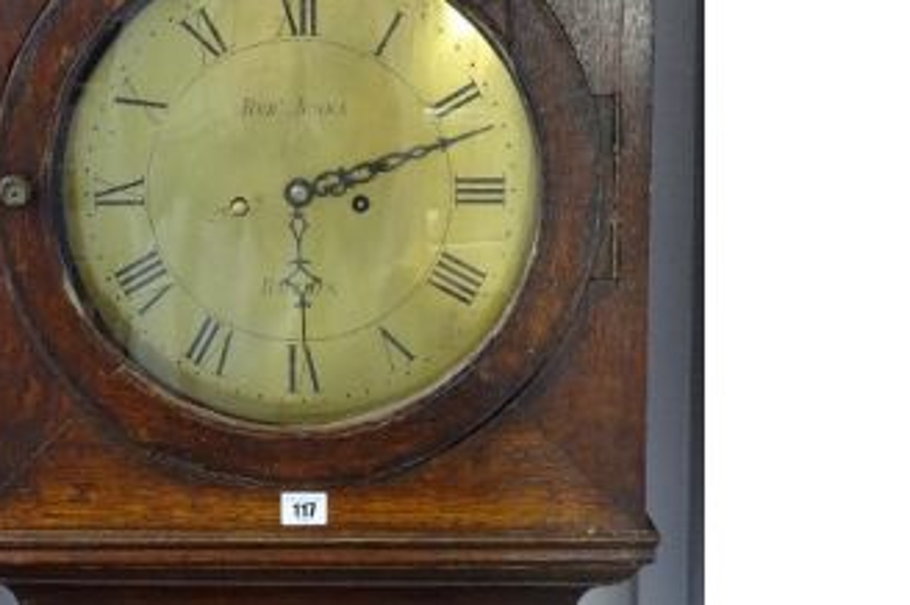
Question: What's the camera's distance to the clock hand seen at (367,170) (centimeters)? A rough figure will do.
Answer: Roughly 150 cm.

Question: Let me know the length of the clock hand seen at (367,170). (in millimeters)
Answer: It's 140 mm long.

